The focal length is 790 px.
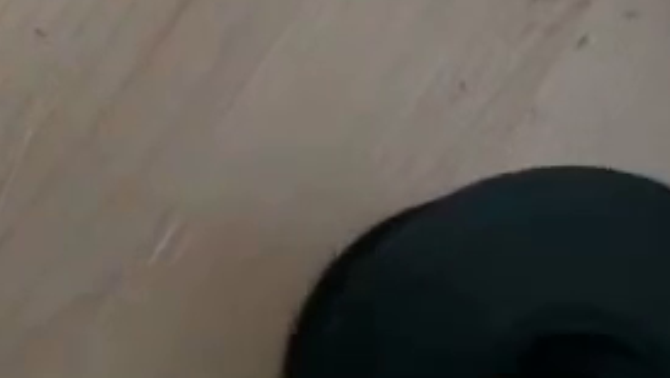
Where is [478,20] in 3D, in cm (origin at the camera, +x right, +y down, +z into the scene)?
(2.4, -2.9, 14.4)

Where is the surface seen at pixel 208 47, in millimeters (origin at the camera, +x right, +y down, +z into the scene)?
(-22, -24, 136)

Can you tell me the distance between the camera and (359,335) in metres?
0.127

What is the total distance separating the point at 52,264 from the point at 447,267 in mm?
65

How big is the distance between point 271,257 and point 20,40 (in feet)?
0.188

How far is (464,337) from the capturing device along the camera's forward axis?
5.01 inches

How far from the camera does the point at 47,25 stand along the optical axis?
13.2cm

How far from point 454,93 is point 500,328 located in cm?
4.0

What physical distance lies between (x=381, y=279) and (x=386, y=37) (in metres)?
0.042

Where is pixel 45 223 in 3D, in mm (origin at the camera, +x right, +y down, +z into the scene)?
(-49, 6, 127)

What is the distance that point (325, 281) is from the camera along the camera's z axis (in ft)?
0.438

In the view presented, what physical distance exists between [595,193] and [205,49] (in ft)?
0.227

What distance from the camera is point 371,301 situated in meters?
0.129

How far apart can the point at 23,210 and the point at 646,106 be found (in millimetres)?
108

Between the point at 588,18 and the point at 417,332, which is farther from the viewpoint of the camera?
the point at 588,18

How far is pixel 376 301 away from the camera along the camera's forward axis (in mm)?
128

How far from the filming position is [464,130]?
0.141m

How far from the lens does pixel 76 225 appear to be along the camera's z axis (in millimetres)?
128

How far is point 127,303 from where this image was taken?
12.8 cm
